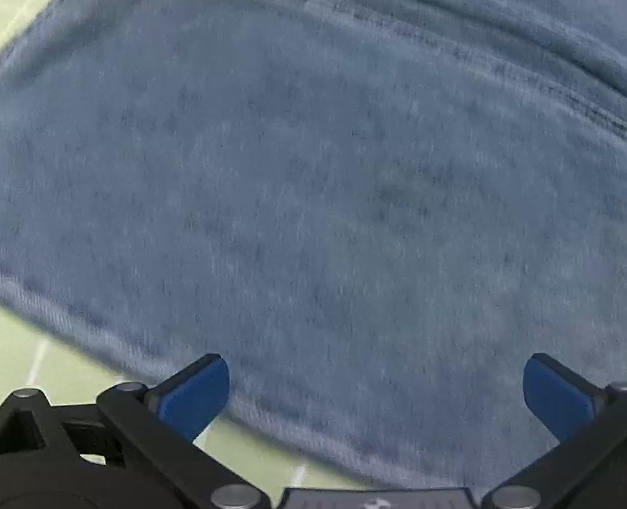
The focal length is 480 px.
Between point column 418, row 410 and point column 0, row 97, the more distant from the lens is point column 0, row 97.
Relative to the camera, point column 434, row 383 sits at a depth of 17.8 centimeters.
The 3D distance between point column 418, row 410 and point column 425, row 283 comes to 5.1 centimeters.
The distance between the lens and point column 456, row 295 is 18.9 centimeters.
The depth of point column 395, row 366 is 18.0 centimeters.
A straight line from point column 590, row 283 to point column 0, row 97 would be 31.6 centimeters long.
